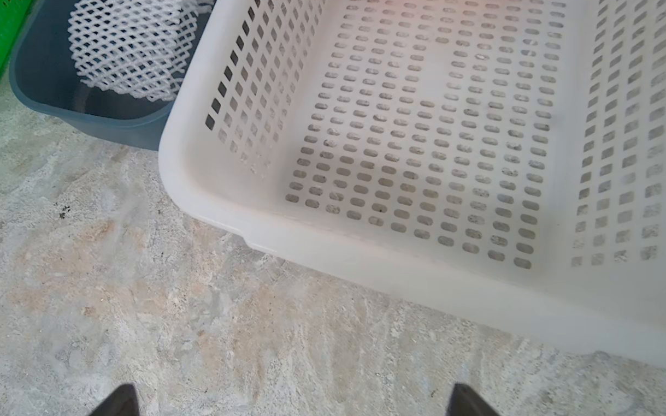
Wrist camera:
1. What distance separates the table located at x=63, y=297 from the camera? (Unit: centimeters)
27.2 cm.
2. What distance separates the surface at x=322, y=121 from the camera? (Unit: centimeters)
29.1 cm.
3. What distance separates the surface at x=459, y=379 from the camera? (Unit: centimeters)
24.7 cm.
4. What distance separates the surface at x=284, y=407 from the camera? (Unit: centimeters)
24.5 cm.
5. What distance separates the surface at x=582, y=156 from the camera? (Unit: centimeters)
26.0 cm.
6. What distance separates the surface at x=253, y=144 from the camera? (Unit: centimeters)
24.6 cm.
